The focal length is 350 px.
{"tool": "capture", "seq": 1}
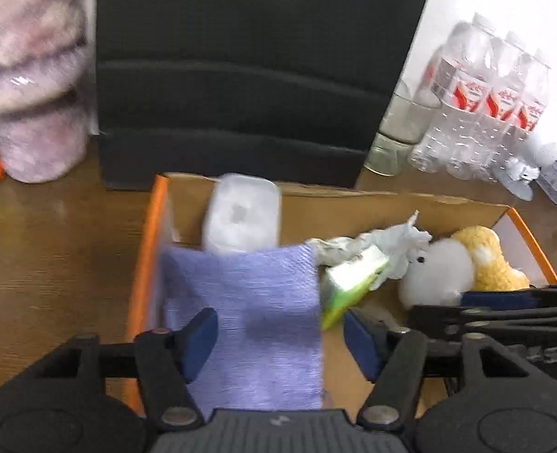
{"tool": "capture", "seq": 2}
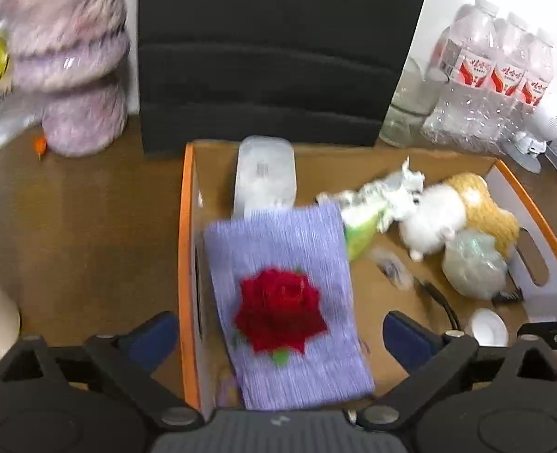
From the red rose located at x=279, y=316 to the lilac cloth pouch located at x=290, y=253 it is 0.05m.
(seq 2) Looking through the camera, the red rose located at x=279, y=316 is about 0.20m away.
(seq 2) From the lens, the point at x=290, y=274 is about 0.21m away.
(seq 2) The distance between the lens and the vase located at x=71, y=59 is 0.25m.
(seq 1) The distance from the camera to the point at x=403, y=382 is 0.07m.
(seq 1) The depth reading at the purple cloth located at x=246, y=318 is 0.19m.
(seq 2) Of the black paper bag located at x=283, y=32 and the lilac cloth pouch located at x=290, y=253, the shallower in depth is the lilac cloth pouch.
